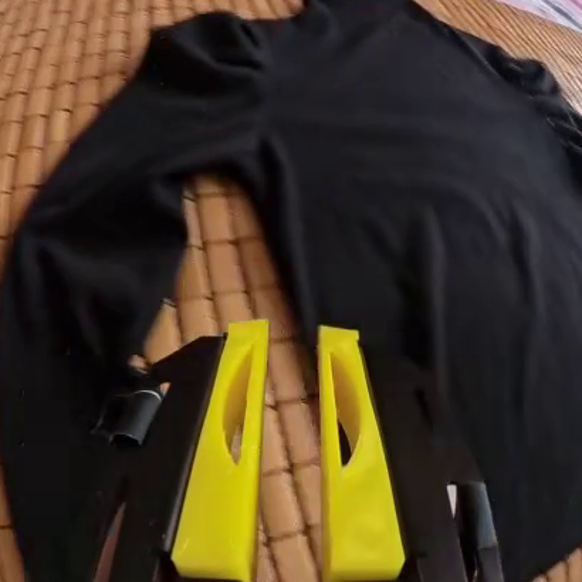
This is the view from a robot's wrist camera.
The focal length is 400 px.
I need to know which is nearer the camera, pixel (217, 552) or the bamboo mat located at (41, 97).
Pixel (217, 552), by the look of it.
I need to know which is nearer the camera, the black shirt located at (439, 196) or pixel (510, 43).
The black shirt located at (439, 196), by the look of it.
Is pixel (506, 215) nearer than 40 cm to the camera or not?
Yes.
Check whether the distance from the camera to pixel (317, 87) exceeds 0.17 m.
Yes.
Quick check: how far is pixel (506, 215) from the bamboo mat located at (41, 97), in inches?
Approximately 17.1 in.
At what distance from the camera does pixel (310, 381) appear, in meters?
It's 0.244 m away.
